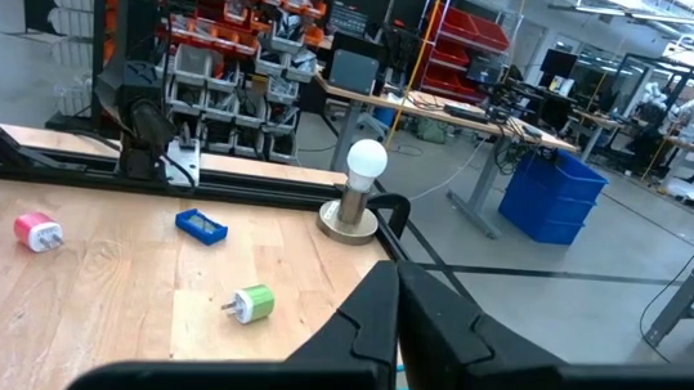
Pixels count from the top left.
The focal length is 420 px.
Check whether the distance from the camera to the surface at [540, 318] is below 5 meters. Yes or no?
Yes.
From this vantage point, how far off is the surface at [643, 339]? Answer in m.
Around 2.20 meters.
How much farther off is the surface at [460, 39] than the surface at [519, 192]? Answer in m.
Around 1.44 meters.
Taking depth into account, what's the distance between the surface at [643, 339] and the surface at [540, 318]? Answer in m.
Around 0.63 meters.
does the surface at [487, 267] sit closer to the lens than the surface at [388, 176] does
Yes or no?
Yes.
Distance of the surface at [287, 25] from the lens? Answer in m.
Around 2.02 meters.
